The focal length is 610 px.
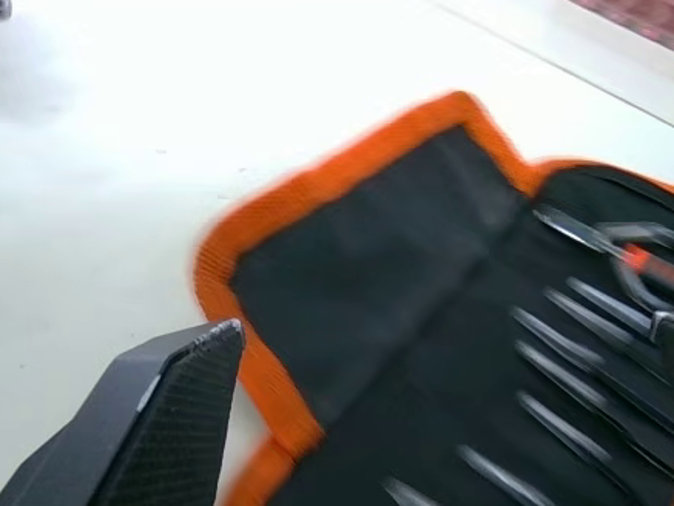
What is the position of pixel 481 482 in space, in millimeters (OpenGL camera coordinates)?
(32, -51, -130)

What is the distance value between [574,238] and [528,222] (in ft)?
0.052

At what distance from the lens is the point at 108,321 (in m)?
0.151

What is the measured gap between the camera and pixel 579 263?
0.607 feet

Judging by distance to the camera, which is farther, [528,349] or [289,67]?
[289,67]

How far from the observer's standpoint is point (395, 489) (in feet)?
0.418

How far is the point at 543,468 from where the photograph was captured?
0.437 feet

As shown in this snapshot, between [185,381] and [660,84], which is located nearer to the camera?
[185,381]

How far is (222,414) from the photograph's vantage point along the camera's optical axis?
0.095 m

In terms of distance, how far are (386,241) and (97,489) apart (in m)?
0.127

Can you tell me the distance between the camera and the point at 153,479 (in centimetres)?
6.8

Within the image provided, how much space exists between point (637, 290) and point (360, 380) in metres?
0.093

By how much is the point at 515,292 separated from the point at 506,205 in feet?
0.131

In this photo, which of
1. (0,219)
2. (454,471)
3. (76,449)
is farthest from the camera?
(0,219)

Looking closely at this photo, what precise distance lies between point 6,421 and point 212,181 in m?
0.094

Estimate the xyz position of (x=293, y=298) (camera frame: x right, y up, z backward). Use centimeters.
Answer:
(-1.1, -1.2, -15.9)

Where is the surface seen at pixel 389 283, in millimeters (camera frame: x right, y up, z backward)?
(15, -8, -168)

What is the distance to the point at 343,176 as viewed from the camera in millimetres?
185

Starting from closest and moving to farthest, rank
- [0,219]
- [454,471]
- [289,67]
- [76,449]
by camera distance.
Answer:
[76,449]
[454,471]
[0,219]
[289,67]

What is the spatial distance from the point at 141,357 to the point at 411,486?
75 millimetres

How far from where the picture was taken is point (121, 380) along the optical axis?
73mm

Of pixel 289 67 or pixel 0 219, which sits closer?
pixel 0 219

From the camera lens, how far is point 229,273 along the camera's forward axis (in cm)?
16.0
